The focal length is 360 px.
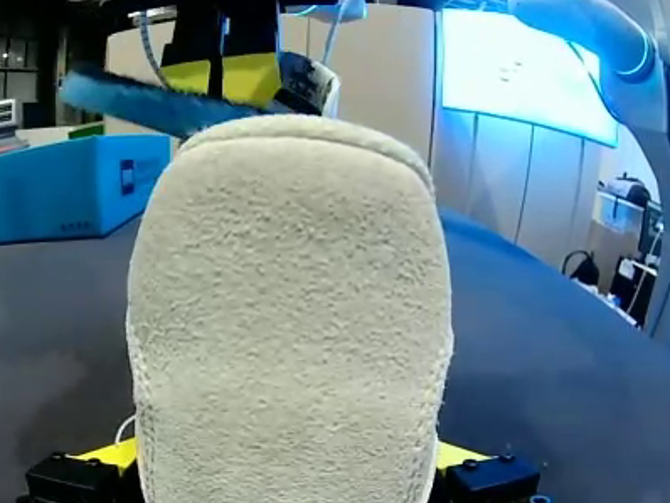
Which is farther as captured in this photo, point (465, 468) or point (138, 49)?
point (138, 49)

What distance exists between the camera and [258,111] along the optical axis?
0.12 m

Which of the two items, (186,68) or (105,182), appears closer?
(186,68)

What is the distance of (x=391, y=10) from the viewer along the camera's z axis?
6.256ft

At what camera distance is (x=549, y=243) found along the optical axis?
2405 millimetres

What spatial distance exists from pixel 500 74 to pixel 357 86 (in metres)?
0.89

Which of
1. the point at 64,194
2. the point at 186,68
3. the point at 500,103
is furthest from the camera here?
the point at 500,103

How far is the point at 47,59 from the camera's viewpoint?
4.04m

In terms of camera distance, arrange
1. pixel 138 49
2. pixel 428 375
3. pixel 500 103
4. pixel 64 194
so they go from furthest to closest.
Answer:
pixel 138 49, pixel 500 103, pixel 64 194, pixel 428 375

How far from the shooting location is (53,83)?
4217 millimetres

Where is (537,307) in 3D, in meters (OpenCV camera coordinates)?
(0.209, 0.048, 0.318)

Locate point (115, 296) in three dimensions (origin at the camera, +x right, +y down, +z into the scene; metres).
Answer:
(-0.180, 0.033, 0.251)

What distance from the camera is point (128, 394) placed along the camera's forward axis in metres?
0.15

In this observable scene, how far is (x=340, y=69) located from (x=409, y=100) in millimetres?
467

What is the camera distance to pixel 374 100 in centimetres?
210.7

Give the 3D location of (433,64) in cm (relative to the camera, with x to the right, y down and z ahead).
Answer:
(64.6, -118.4, 196.7)

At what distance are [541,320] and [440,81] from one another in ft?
6.77

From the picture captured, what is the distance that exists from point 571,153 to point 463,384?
2.75 m

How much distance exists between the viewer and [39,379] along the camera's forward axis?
0.14m

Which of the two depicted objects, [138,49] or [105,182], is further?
[138,49]

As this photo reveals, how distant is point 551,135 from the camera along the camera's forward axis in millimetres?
2158

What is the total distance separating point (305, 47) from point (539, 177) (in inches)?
71.87

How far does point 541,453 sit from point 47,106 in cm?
694.3
